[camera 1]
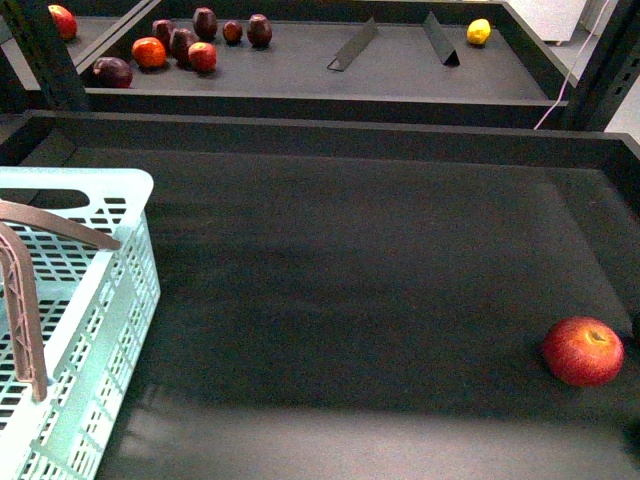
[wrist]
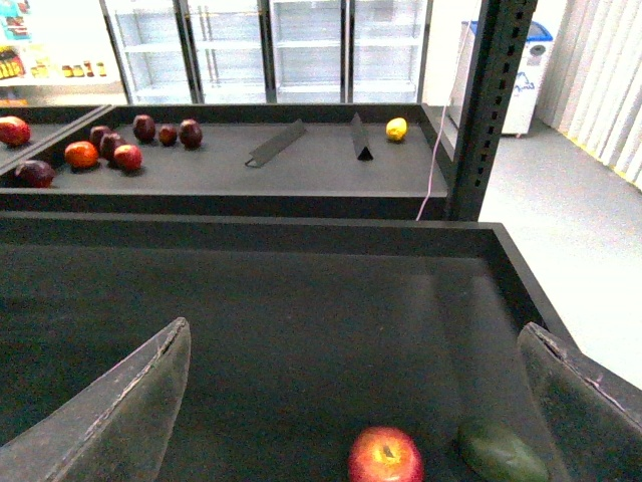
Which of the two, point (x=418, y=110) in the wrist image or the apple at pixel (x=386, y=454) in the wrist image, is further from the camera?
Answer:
point (x=418, y=110) in the wrist image
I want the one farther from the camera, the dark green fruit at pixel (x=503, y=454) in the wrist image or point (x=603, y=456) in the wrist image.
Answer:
the dark green fruit at pixel (x=503, y=454) in the wrist image
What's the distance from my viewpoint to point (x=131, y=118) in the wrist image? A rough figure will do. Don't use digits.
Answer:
one hundred fifty-two centimetres
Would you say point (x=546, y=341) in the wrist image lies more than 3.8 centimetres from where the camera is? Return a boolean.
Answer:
true
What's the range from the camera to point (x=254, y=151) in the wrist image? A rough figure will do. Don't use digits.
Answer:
one hundred twenty-two centimetres
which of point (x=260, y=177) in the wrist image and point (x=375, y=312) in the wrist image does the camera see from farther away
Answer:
point (x=260, y=177) in the wrist image
